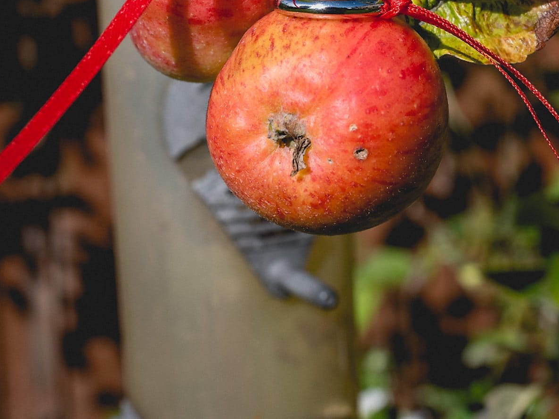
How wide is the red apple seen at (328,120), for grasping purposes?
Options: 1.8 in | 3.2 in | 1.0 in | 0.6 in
1.8 in
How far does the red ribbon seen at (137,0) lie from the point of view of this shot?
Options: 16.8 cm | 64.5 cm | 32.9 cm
16.8 cm
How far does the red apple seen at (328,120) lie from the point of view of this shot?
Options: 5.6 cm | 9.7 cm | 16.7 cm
16.7 cm
